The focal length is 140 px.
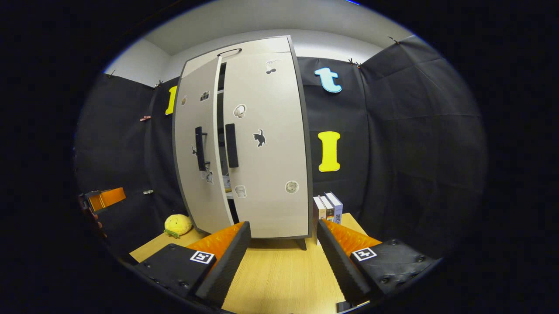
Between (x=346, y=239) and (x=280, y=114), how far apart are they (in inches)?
15.26

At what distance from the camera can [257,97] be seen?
1.261 ft

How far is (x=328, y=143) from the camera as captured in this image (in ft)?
2.891

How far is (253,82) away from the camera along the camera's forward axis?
0.379 meters

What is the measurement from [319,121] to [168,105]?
1.135 meters

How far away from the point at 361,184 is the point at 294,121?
857mm

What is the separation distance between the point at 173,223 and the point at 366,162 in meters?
1.382

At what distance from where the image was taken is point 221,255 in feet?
0.235

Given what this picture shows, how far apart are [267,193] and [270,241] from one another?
0.371 metres

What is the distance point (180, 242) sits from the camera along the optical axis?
48.3 cm

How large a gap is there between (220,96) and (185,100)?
15.3 centimetres

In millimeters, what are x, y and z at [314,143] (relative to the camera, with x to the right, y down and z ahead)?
(221, -124, 873)

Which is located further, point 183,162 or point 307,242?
point 307,242

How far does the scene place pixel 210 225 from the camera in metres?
0.421

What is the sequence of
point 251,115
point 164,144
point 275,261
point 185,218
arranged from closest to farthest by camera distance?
point 251,115
point 275,261
point 185,218
point 164,144

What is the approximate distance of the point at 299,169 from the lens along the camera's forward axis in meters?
0.419

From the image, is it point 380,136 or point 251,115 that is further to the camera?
point 380,136

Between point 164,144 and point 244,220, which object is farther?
point 164,144

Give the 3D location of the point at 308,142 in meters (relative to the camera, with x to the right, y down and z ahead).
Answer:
(0.085, -0.063, 0.413)

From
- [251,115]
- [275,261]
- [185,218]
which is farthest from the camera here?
[185,218]

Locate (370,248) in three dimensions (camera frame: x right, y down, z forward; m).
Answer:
(0.062, 0.069, 0.060)

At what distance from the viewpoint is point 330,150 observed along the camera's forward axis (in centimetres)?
88.6

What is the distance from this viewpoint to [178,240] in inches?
19.47
